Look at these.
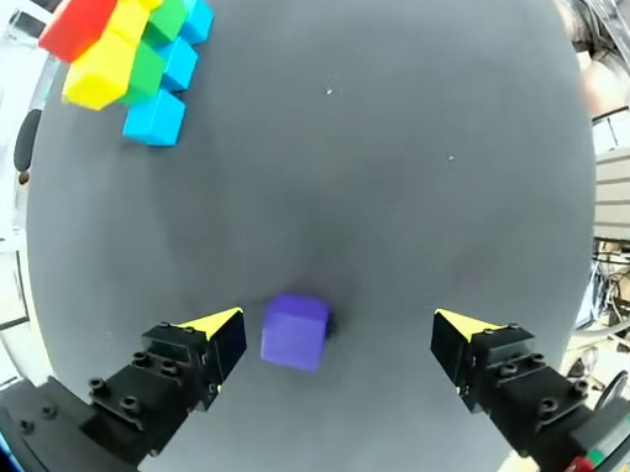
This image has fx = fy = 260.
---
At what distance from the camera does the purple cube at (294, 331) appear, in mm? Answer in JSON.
{"answer_mm": 119}
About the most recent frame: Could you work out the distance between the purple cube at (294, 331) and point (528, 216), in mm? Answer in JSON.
{"answer_mm": 154}
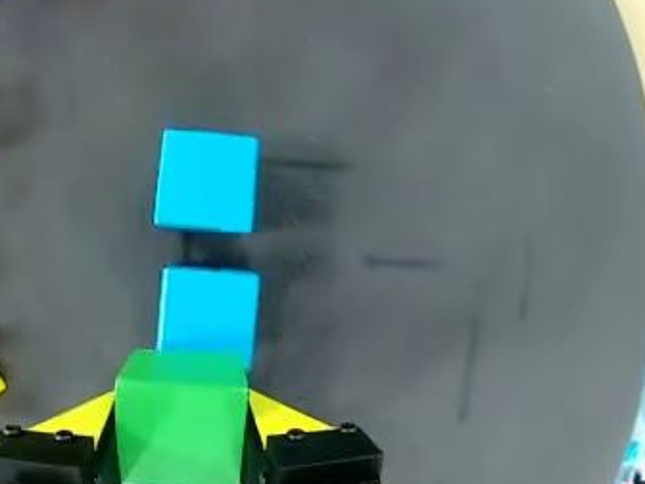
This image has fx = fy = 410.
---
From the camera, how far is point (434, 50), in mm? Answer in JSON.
{"answer_mm": 174}
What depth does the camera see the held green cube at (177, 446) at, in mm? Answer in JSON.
{"answer_mm": 80}
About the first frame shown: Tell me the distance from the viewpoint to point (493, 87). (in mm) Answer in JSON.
{"answer_mm": 119}
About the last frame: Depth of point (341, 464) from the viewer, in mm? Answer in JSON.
{"answer_mm": 68}
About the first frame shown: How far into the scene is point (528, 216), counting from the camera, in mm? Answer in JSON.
{"answer_mm": 123}
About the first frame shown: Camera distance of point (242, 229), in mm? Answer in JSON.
{"answer_mm": 149}
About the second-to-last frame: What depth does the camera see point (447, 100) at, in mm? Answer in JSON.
{"answer_mm": 126}
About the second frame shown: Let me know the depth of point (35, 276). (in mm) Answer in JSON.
{"answer_mm": 126}
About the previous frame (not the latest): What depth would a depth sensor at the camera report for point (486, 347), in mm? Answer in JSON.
{"answer_mm": 60}
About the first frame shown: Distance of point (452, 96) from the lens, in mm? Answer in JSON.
{"answer_mm": 125}
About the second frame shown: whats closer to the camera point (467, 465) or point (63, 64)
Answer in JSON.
{"answer": "point (63, 64)"}
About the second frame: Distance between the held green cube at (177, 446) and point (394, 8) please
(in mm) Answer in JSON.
{"answer_mm": 194}
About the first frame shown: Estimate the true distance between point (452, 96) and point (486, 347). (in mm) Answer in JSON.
{"answer_mm": 139}
